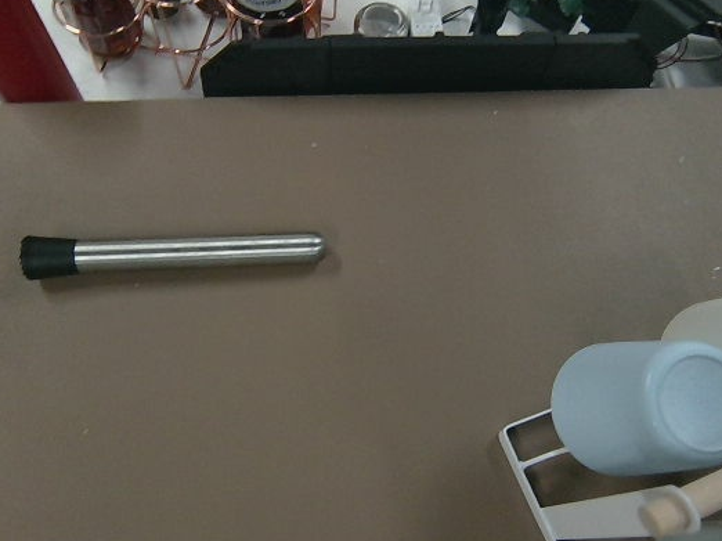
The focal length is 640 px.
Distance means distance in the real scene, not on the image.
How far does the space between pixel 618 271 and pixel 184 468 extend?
0.344 m

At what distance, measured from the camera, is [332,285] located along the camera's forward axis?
46.6 cm

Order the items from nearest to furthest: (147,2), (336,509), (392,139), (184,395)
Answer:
(336,509), (184,395), (392,139), (147,2)

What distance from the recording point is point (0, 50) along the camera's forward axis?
1.626ft

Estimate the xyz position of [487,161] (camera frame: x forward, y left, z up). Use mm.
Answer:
(529, -104, 90)

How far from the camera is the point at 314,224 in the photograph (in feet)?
1.609

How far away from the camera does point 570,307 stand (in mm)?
475

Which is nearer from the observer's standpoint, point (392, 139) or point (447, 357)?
point (447, 357)

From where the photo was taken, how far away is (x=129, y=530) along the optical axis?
0.387 meters

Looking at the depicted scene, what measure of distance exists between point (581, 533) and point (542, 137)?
33.5cm

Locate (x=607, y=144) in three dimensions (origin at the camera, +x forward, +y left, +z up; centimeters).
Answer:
(54.2, -20.9, 10.7)

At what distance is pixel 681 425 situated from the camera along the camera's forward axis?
0.271 m

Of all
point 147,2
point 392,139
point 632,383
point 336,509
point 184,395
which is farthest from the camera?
point 147,2

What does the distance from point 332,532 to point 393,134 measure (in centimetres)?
31.1

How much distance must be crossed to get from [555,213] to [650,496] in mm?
295

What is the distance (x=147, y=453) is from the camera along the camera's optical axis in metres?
0.409

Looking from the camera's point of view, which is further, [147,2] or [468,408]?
[147,2]

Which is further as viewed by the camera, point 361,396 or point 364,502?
point 361,396

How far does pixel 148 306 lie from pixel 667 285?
1.260ft

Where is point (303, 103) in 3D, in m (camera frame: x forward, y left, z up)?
(0.539, 0.048, 0.139)

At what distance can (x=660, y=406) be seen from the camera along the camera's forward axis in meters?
0.274

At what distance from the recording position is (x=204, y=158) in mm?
509

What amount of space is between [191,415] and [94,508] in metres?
0.077
